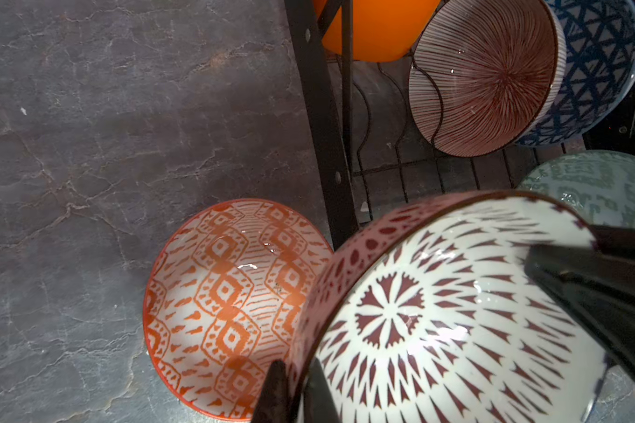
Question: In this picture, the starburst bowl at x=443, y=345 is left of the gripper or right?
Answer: Right.

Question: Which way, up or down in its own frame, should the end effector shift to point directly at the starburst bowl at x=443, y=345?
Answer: Down.

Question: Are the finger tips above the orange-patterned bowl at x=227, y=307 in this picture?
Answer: No.

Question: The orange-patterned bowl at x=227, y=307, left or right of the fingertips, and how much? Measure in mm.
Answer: 48 mm left.

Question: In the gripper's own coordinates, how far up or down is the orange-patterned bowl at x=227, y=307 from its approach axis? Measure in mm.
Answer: 79 mm down.

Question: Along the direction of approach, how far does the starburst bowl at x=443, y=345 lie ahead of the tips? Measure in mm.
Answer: 35 mm.

